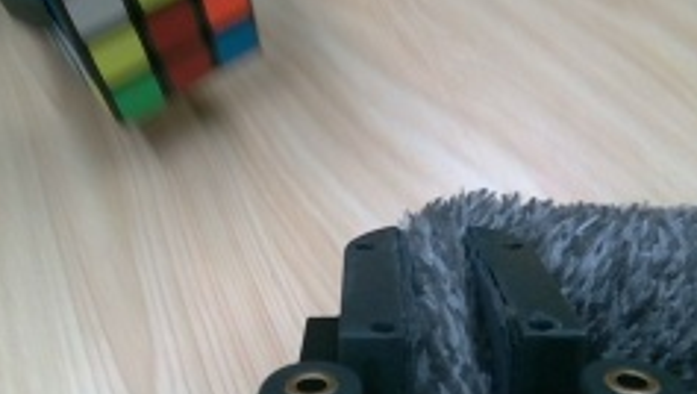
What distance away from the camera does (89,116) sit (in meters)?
0.257

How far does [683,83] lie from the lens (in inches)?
9.49

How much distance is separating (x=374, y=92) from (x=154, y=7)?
9.1 cm

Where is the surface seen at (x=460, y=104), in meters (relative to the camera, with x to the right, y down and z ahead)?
(0.043, -0.035, 0.244)

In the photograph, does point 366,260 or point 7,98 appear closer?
point 366,260

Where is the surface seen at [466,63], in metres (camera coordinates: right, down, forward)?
(0.048, -0.054, 0.260)

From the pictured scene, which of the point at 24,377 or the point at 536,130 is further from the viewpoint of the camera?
the point at 536,130

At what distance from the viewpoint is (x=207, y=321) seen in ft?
0.620

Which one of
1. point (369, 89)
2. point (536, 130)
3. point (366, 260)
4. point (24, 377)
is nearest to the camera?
point (366, 260)

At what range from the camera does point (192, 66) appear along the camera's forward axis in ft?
0.702

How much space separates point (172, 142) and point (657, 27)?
0.664 ft

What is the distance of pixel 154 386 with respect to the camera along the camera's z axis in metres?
0.177

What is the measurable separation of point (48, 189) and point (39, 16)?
0.067 metres

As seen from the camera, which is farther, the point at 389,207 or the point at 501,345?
the point at 389,207

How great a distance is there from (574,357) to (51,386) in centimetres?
15.7

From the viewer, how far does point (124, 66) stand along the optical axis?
19.8cm

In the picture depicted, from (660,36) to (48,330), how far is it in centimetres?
25.2

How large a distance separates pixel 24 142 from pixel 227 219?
9.3 cm

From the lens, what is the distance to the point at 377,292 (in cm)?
8.3

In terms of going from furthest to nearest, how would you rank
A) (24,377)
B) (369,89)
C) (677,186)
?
(369,89), (677,186), (24,377)

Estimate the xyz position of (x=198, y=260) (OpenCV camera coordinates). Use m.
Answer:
(-0.047, 0.020, 0.205)

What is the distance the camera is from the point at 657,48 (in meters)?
0.256

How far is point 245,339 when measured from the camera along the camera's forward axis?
0.605 feet
